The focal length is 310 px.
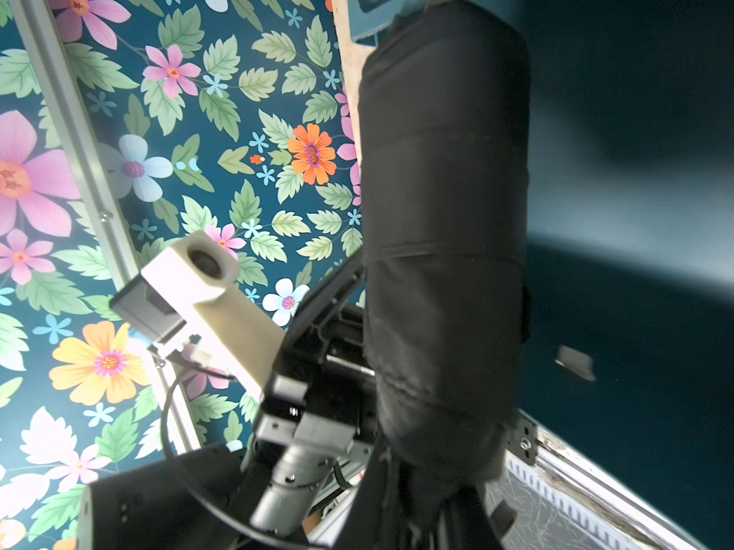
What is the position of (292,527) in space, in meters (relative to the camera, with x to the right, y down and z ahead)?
(-0.043, 0.143, 0.197)

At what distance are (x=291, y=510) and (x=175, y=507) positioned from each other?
6.0cm

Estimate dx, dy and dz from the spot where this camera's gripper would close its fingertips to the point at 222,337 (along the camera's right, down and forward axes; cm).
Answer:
(-8.0, -2.1, 6.3)

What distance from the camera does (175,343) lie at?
159mm

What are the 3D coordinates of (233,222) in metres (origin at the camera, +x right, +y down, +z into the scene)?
(-0.225, -0.085, 0.561)

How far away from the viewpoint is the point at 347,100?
1.911ft

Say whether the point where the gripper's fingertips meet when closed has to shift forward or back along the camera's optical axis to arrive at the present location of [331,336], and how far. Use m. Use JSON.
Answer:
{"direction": "forward", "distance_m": 0.057}

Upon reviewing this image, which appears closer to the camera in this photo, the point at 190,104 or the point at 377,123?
the point at 377,123

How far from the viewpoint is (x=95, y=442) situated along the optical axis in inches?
20.57

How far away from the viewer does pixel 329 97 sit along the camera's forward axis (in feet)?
1.947

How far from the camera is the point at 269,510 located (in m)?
0.184

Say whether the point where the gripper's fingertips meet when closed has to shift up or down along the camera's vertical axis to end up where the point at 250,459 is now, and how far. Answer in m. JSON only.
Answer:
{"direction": "down", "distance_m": 0.049}

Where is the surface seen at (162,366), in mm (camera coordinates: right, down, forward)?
(-302, 128, 506)

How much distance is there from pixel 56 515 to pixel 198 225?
44.2 centimetres

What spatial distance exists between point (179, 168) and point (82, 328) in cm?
25.1

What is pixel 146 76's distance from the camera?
0.472 m

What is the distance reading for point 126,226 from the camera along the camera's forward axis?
0.476 metres

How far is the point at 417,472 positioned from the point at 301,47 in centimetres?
65.3

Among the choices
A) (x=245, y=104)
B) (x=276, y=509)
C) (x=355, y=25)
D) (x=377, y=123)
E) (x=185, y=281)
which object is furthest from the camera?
(x=245, y=104)

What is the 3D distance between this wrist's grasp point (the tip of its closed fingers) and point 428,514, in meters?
0.032

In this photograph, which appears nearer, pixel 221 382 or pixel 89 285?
pixel 89 285

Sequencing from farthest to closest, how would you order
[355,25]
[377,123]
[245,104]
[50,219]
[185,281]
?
[245,104] > [50,219] > [185,281] > [355,25] > [377,123]

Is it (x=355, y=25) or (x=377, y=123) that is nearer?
(x=377, y=123)

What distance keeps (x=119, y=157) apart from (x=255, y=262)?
0.227 metres

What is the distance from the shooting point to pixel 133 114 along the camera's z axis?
47.4 cm

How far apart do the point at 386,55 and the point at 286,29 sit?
0.591 metres

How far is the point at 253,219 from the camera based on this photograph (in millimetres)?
575
